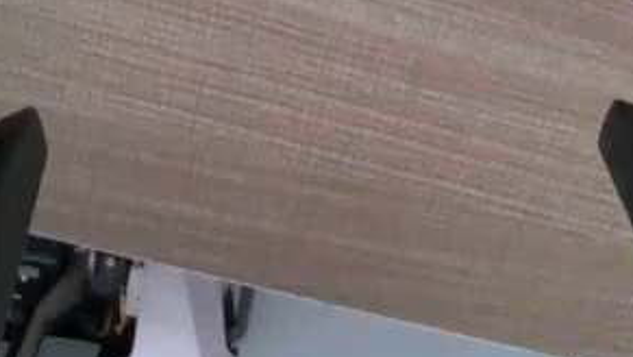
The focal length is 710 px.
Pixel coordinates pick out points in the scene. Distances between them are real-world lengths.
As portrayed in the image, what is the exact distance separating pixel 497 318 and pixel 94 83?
19.2 cm

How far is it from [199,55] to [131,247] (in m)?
0.084

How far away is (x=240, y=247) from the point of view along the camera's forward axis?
29.1 cm

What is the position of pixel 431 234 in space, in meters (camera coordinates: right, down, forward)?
(0.046, 0.023, 0.294)

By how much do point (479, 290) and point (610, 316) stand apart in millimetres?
57

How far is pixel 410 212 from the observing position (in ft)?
0.957

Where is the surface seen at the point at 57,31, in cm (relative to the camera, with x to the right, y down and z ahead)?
(-10.1, -5.7, 26.7)

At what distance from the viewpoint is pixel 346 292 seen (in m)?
0.298

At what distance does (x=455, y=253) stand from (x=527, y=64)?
0.081 metres

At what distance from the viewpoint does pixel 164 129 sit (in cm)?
27.8

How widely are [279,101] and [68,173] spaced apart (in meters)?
0.090

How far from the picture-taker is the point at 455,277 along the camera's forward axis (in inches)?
11.76

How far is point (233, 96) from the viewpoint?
27.6cm

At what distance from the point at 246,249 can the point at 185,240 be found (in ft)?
0.083

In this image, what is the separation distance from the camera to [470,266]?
0.977 feet

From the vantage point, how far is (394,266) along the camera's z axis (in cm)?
29.6

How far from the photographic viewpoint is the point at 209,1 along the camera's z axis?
26.7 cm

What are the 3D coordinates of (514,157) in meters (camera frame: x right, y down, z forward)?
(0.078, -0.008, 0.288)
